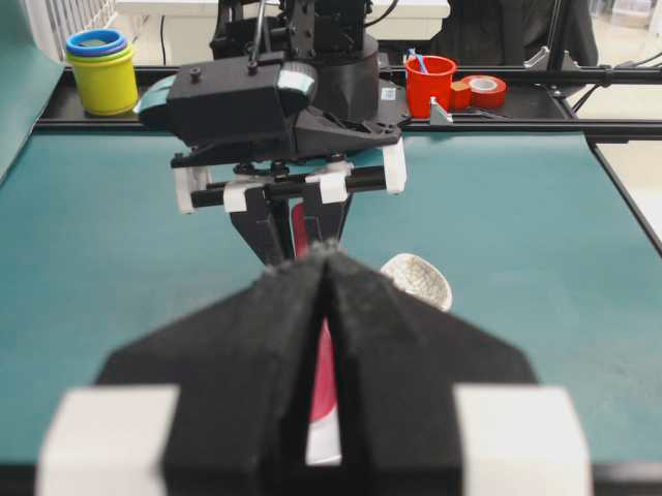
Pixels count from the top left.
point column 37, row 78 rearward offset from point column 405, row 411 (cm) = 79.6
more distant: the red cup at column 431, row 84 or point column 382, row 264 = red cup at column 431, row 84
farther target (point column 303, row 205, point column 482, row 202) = point column 482, row 202
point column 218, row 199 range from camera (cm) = 41.6
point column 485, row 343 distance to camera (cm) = 7.0
